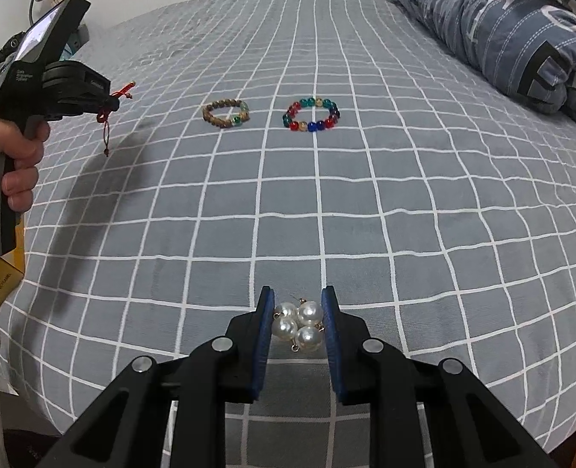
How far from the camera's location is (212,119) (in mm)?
269

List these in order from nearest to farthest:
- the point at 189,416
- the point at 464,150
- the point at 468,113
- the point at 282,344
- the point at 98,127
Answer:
the point at 189,416
the point at 282,344
the point at 464,150
the point at 468,113
the point at 98,127

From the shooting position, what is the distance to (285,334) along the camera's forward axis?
113 millimetres

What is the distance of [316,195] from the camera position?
0.691 ft

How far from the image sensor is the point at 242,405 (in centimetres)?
12.9

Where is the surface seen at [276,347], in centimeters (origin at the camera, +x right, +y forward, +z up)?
(-0.7, 15.1, -6.9)

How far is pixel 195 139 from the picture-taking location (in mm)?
261

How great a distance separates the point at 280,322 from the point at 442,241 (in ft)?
0.470

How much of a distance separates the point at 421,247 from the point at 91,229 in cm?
29.9

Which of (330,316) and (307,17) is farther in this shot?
(307,17)

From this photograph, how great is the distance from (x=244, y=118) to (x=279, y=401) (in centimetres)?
26.6

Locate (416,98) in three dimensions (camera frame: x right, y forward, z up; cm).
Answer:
(16.4, 27.9, 17.5)

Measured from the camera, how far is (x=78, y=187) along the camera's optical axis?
0.798 feet

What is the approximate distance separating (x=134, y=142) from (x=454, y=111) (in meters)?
0.403

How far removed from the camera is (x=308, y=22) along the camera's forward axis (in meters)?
0.535

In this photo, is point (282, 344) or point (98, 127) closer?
point (282, 344)

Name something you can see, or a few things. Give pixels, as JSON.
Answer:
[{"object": "wooden bead bracelet", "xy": [226, 113]}, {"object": "coloured glass bead bracelet", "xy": [311, 115]}]

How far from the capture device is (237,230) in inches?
7.85
